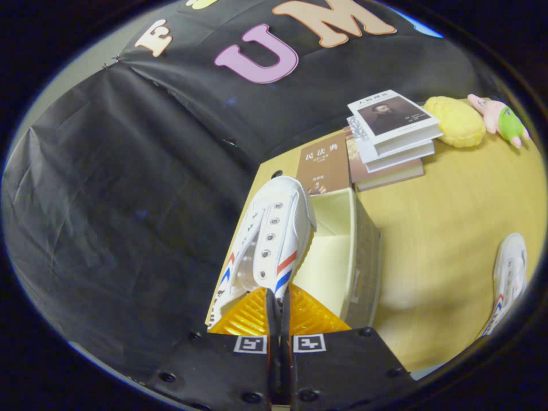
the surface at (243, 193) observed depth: 36.6 inches.
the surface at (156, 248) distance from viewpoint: 25.5 inches.
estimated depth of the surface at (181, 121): 29.5 inches.
